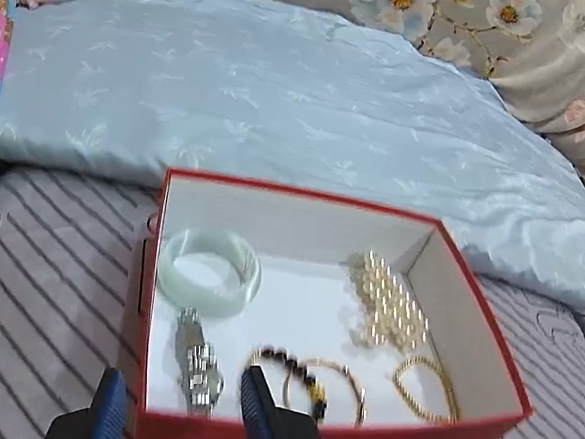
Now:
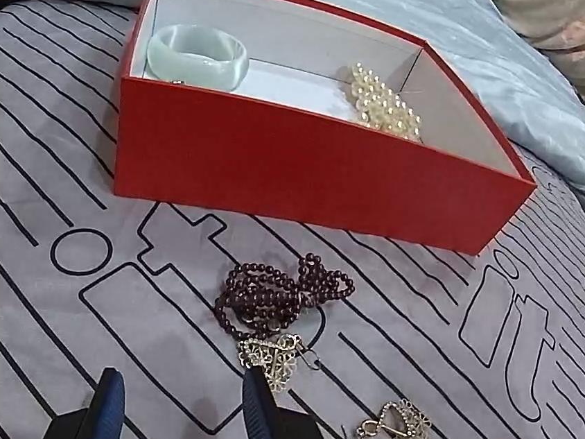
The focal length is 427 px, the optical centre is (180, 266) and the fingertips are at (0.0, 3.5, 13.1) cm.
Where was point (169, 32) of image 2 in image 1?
[180, 239]
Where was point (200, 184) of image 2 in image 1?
out of view
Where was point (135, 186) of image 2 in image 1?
out of view
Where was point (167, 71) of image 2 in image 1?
[178, 297]
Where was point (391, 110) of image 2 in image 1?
[401, 320]
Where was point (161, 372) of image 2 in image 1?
out of view
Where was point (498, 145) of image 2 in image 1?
[502, 361]
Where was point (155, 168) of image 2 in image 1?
[170, 435]
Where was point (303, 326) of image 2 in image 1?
out of view
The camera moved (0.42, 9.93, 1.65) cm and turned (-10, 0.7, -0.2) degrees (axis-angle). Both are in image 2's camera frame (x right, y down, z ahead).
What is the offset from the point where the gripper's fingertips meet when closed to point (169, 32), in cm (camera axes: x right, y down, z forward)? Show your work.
In image 1: (180, 239)
Lens distortion: too large to triangulate
Depth by eye ≈ 27.8 cm
Right of the camera ≈ -0.8 cm
Down from the camera ≈ -17.0 cm
From the fingertips = (right, down, depth) - fingertips = (-0.8, -17.0, 27.8) - (0.0, 3.5, 13.1) = (-0.8, -20.5, 14.7) cm
Would the fingertips close on that exact spot? no
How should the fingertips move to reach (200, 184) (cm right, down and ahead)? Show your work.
In image 1: out of view, so can't triangulate
Depth by eye ≈ 19.4 cm
Right of the camera = (x - centre x) * depth / focal length = (200 - 180) * 19.4 / 427 = 0.9 cm
Down from the camera = (y - centre y) * depth / focal length = (184 - 266) * 19.4 / 427 = -3.7 cm
From the fingertips = (right, down, depth) - fingertips = (0.9, -3.7, 19.4) - (0.0, 3.5, 13.1) = (0.9, -7.2, 6.3) cm
Would the fingertips close on that exact spot? no
